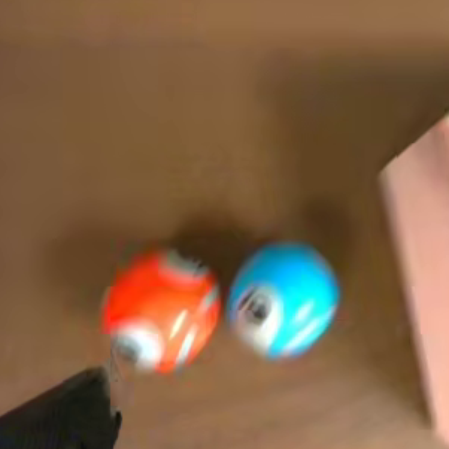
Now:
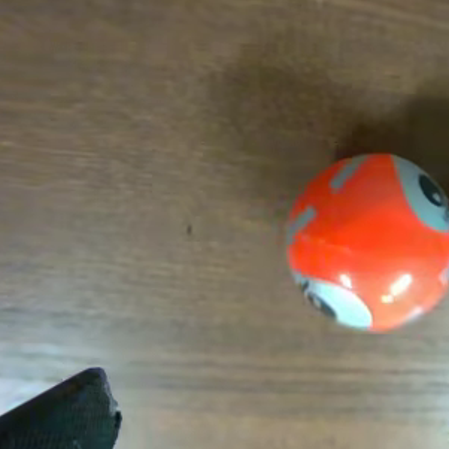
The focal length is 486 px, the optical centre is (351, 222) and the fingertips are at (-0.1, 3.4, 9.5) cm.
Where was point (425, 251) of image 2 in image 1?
[188, 295]
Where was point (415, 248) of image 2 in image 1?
[179, 292]
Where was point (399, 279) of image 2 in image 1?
[175, 320]
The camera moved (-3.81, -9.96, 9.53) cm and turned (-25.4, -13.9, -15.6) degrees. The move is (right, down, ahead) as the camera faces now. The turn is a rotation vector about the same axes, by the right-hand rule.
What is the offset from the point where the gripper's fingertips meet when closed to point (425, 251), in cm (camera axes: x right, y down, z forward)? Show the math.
Same point in image 1: (188, 295)
Lens distortion: small
Corrected for the turn = (188, 295) rotated by (25.4, 13.9, 15.6) degrees = (324, 47)
Parallax in y = 47 - 251 = -204 px
Pixels from centre = 47 - 222 = -175 px
Depth = (focal length * move down - pixels from centre * move ahead) / parallax = (486 * (-9.96) - (-175) * 9.53) / (-204) = (-4840.56 - (-1667.75)) / (-204) = -3172.81 / (-204) = 15.6 cm
Right of the camera = (x - centre x) * depth / focal length = (425 - 351) * 15.6 / 486 = 2.4 cm
Down from the camera = (y - centre y) * depth / focal length = (251 - 222) * 15.6 / 486 = 0.9 cm
From the fingertips = (right, down, depth) - fingertips = (2.4, 0.9, 15.6) - (-0.1, 3.4, 9.5) = (2.5, -2.5, 6.1) cm
Between the fingers? no
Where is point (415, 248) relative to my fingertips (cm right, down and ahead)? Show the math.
Same point in image 1: (179, 292)
Lens distortion: small
Corrected for the turn = (179, 292) rotated by (25.4, 13.9, 15.6) degrees = (316, 42)
Parallax in y = 42 - 248 = -206 px
Pixels from centre = 42 - 222 = -180 px
Depth = (focal length * move down - pixels from centre * move ahead) / parallax = (486 * (-9.96) - (-180) * 9.53) / (-206) = (-4840.56 - (-1715.4)) / (-206) = -3125.16 / (-206) = 15.2 cm
Right of the camera = (x - centre x) * depth / focal length = (415 - 351) * 15.2 / 486 = 2.0 cm
Down from the camera = (y - centre y) * depth / focal length = (248 - 222) * 15.2 / 486 = 0.8 cm
From the fingertips = (right, down, depth) - fingertips = (2.0, 0.8, 15.2) - (-0.1, 3.4, 9.5) = (2.1, -2.6, 5.7) cm
Between the fingers? no
